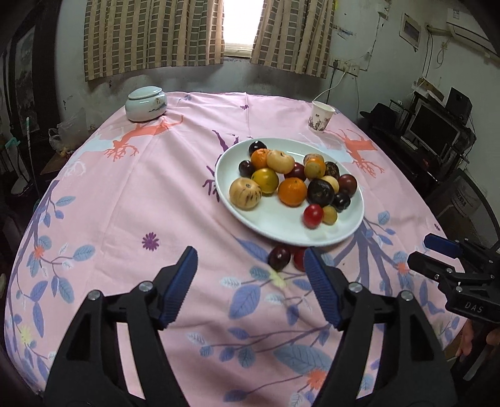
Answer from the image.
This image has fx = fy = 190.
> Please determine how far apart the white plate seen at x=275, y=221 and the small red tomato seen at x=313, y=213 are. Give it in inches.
2.2 inches.
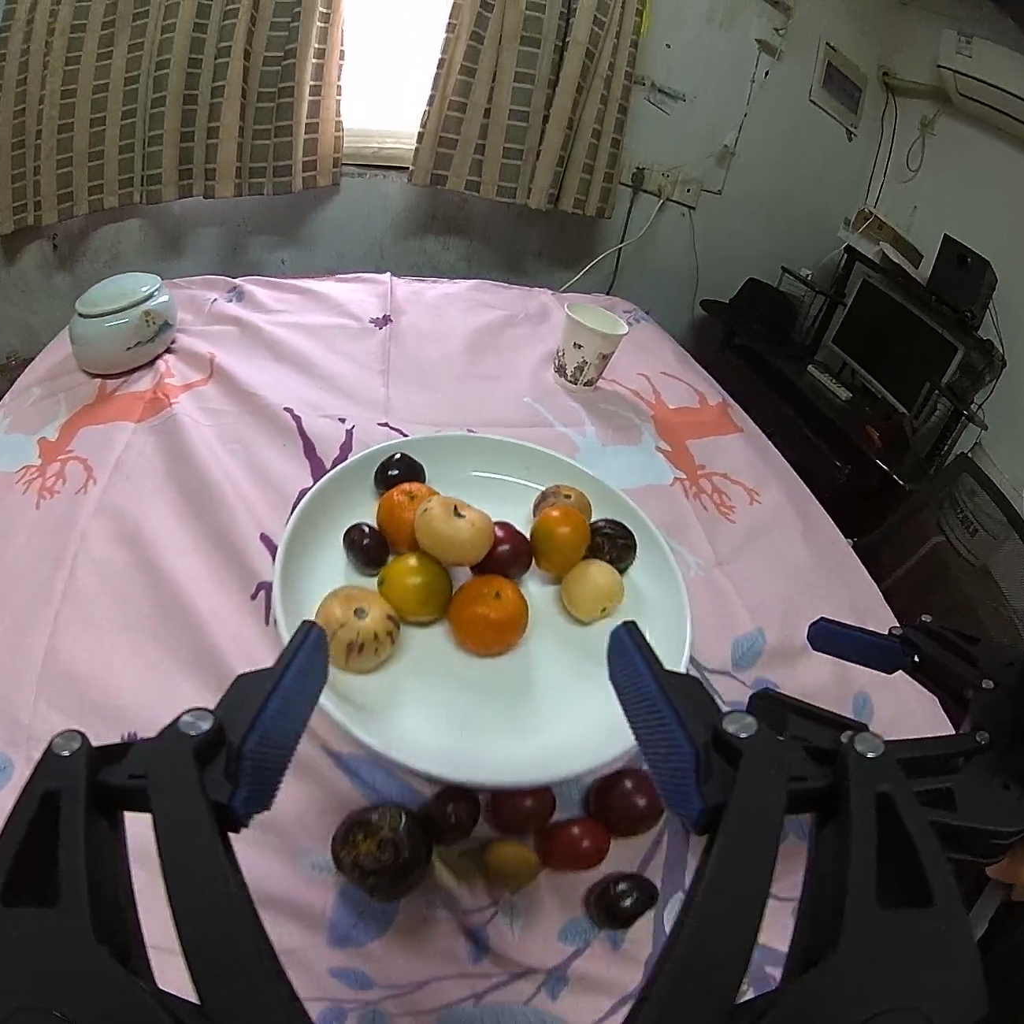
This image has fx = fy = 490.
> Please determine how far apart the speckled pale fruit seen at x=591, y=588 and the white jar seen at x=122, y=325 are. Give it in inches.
19.9 inches.
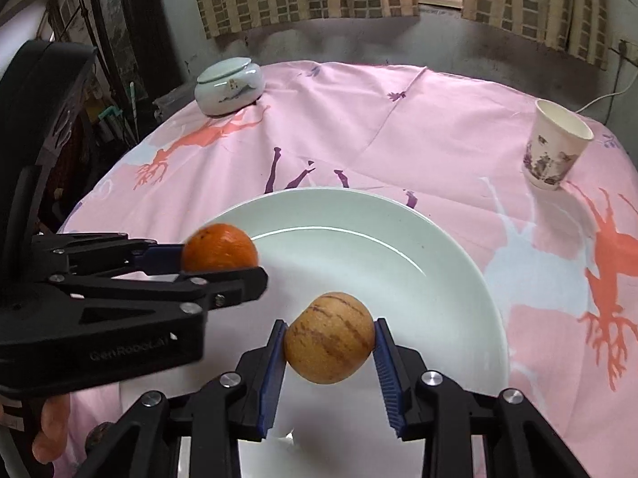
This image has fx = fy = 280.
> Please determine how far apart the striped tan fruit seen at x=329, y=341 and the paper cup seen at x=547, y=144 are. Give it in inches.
10.7 inches.
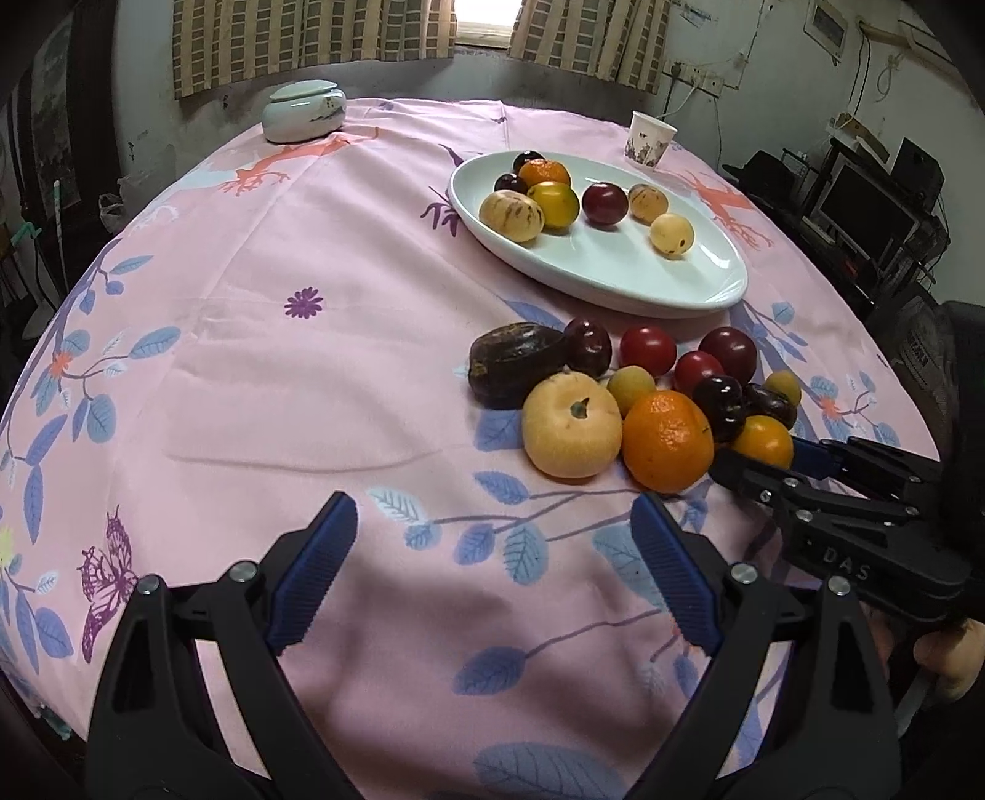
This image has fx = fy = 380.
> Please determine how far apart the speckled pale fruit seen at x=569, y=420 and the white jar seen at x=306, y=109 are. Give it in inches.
21.9 inches.
